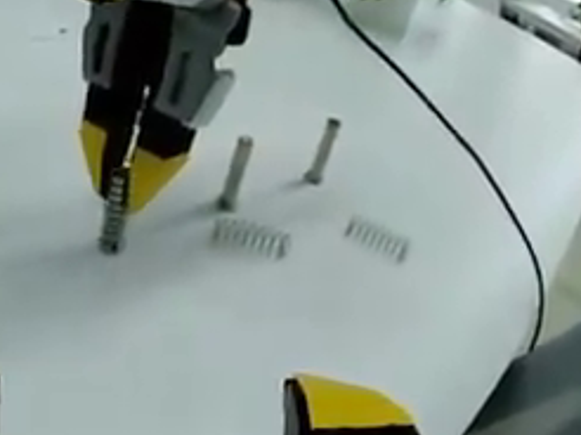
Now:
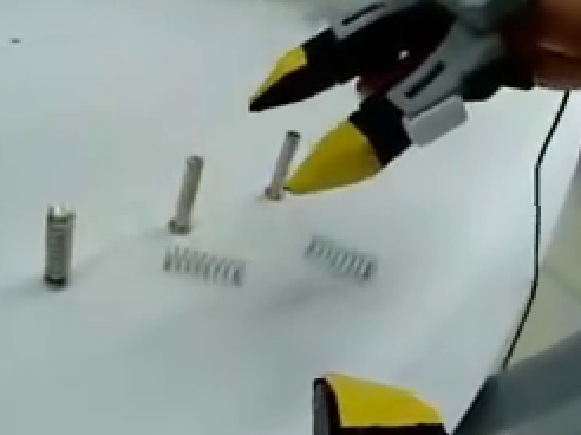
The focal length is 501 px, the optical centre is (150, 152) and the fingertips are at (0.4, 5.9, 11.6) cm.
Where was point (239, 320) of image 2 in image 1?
[279, 295]
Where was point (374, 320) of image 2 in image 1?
[406, 297]
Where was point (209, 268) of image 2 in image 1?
[254, 241]
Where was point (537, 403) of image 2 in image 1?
[554, 385]
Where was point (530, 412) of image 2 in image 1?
[548, 393]
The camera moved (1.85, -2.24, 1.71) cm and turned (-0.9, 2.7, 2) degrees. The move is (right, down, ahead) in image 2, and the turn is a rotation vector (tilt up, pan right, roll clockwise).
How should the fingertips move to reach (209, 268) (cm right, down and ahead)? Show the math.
Match in image 1: (254, 241)
Lens distortion: small
Corrected for the turn = (254, 241) rotated by (0.9, -2.7, -2) degrees = (232, 229)
Shift in y = 229 − 268 = -39 px
Pixels from centre = 229 − 152 = 77 px
Depth = (focal length × move down − pixels from centre × move ahead) ÷ shift = (501 × (-2.24) − 77 × 1.71) ÷ (-39) = (-1122.24 − 131.67) ÷ (-39) = -1253.91 ÷ (-39) = 32.2 cm
Right of the camera ≈ 3.8 cm
Down from the camera ≈ 7.6 cm
Offset = (right, down, depth) − fingertips = (3.8, 7.6, 32.2) − (0.4, 5.9, 11.6) = (3.4, 1.7, 20.6) cm
If I closed now, would that point be between the fingertips? no
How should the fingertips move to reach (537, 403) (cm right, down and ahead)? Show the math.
Match in image 1: (554, 385)
Lens distortion: too large to triangulate
Depth ≈ 20.4 cm
Right of the camera ≈ 23.2 cm
Down from the camera ≈ 15.0 cm
Offset = (right, down, depth) − fingertips = (23.2, 15.0, 20.4) − (0.4, 5.9, 11.6) = (22.8, 9.1, 8.8) cm
If I closed now, would that point be between the fingertips? no
